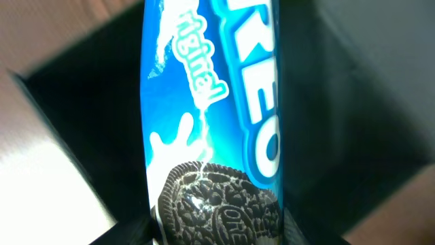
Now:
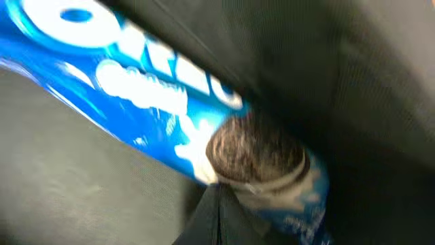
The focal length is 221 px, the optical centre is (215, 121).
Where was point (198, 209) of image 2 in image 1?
on the gripper
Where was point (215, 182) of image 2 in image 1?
moved
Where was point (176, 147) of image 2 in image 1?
moved
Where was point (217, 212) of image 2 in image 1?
on the gripper
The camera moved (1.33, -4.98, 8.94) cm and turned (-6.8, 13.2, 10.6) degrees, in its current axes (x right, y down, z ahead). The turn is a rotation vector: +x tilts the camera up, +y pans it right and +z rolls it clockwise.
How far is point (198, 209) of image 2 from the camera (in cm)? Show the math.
Match in image 1: it moves with the camera, so can't triangulate
Estimated depth: about 7.3 cm
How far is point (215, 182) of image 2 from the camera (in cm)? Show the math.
Match in image 1: it moved, so can't triangulate
Estimated depth: about 9.1 cm
